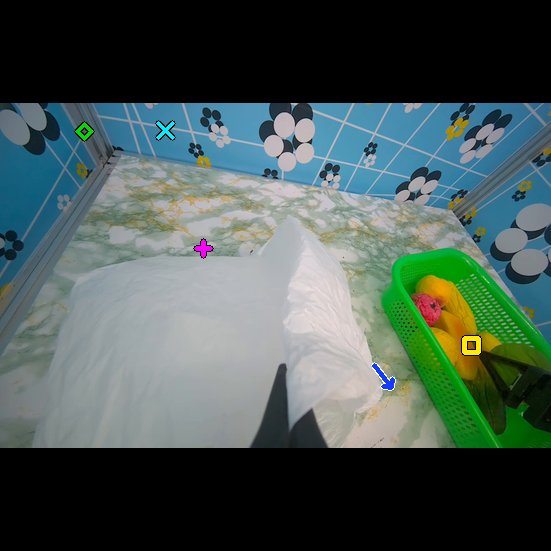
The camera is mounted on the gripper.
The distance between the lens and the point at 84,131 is 438 millimeters.
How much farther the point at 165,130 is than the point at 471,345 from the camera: 103 millimeters.
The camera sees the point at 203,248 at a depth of 397 millimeters.
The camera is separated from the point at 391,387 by 351 millimeters.
